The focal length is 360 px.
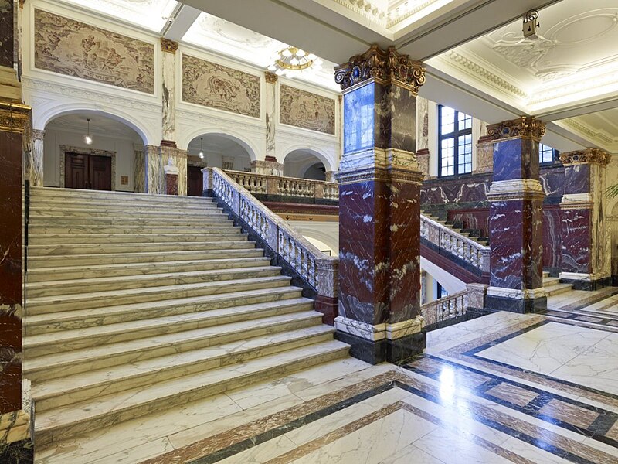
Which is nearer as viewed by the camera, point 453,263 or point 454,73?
point 454,73

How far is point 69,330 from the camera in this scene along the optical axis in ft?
13.0

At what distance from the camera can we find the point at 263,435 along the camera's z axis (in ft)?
9.48

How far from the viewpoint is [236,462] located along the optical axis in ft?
8.42

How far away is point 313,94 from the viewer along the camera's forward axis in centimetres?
1636

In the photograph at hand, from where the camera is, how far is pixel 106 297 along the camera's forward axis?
455 centimetres

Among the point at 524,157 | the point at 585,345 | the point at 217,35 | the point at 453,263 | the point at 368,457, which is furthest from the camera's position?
the point at 217,35

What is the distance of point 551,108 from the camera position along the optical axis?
6.61 m

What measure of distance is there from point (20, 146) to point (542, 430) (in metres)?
4.44

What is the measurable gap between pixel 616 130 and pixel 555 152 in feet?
6.44

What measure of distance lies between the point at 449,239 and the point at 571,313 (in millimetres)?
3131

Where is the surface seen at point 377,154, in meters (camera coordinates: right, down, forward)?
(0.83, -0.94, 4.36)

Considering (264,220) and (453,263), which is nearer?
(264,220)

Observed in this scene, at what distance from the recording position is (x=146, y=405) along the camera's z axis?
3.18 meters

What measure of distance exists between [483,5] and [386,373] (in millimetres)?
3900

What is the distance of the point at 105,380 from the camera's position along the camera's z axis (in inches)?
130

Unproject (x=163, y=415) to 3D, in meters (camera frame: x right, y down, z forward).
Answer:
(-1.29, 1.63, 3.20)

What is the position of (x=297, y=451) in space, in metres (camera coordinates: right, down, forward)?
(-0.08, 1.63, 2.69)

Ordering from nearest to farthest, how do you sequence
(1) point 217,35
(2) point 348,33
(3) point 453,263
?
(2) point 348,33 < (3) point 453,263 < (1) point 217,35

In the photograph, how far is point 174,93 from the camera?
1284 centimetres

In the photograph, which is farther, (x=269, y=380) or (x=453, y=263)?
(x=453, y=263)

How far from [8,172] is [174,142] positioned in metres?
11.1

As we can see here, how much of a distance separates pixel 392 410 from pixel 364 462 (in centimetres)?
79
